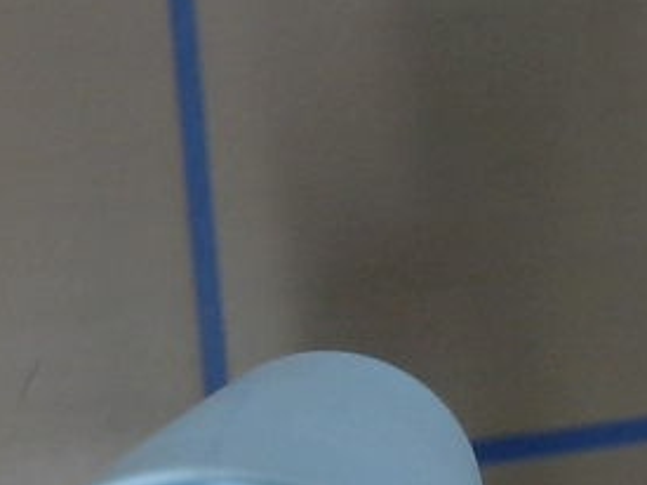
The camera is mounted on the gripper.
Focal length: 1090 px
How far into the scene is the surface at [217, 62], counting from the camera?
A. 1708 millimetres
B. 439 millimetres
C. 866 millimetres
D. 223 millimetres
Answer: B
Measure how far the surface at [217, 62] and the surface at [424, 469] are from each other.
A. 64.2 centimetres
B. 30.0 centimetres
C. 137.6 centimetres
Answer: B
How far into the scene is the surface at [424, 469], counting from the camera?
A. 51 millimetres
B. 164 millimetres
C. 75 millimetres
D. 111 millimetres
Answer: B
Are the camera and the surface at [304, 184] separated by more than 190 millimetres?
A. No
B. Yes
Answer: B
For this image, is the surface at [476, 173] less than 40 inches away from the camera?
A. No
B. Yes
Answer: B
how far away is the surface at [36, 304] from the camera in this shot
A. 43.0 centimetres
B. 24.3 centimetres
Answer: A
